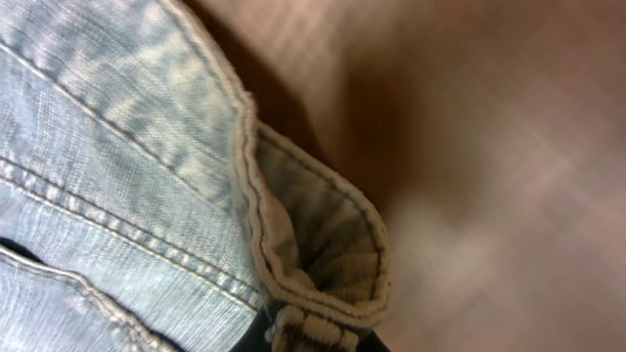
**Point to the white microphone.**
I can't answer that: there isn't a white microphone in the photo.

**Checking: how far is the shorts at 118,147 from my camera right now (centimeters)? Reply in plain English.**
10.0 cm, roughly.

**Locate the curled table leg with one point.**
I don't see the curled table leg anywhere in the frame.

